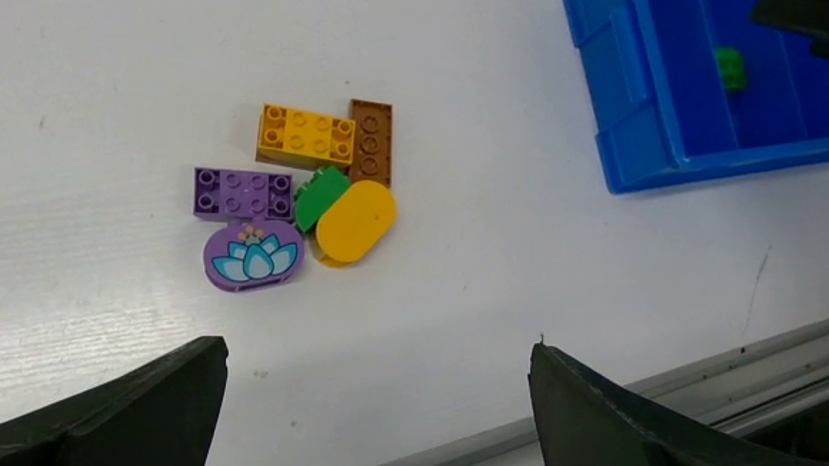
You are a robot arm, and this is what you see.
Question: Which direction, left or right, would you tug the purple brick at 227,193 to get it farther from the middle of the image?
Answer: left

Question: Which way should the wrist camera pan, right or left, to bring the purple disc at 256,253 to the middle of the image?
Answer: left

Question: To grab the purple brick at 227,193, should the operator jog the gripper to the left or right, as seen in the camera image?
Answer: left

